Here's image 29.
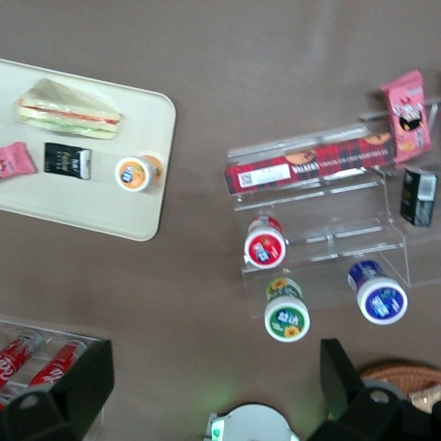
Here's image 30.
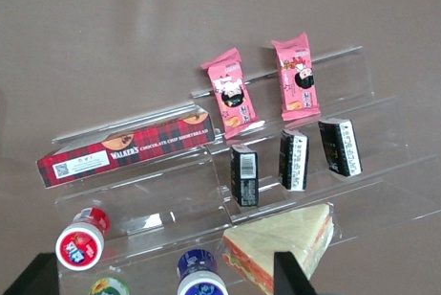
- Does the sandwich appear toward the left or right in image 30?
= right
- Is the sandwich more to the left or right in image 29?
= left
